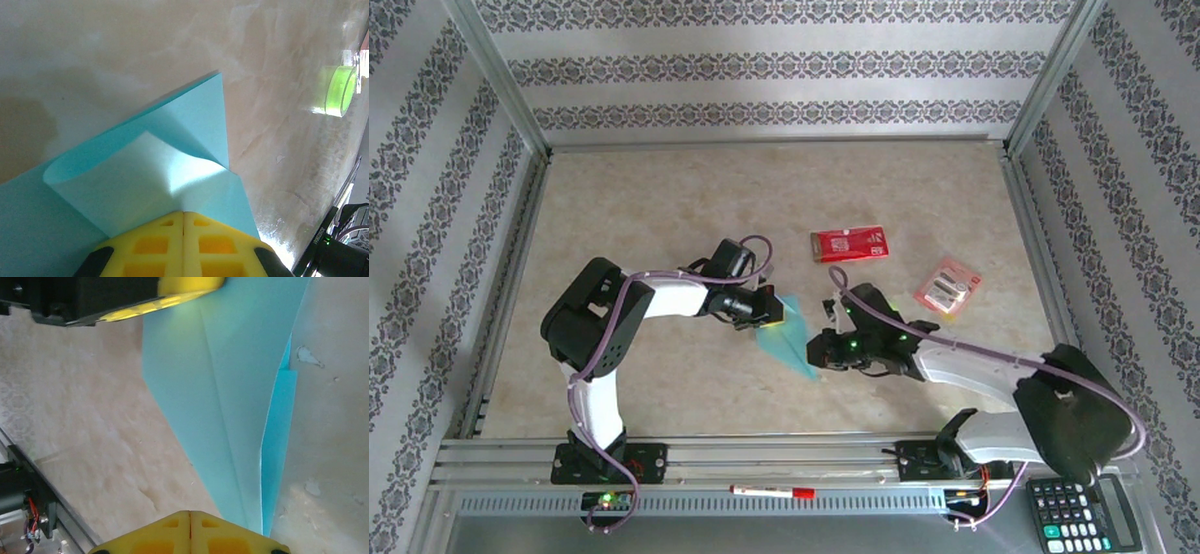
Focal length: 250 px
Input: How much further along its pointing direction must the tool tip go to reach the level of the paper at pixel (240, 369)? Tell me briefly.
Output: 5.4 cm.
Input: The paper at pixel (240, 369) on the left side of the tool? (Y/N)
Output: N
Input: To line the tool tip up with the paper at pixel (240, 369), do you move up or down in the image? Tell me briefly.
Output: Should be up.
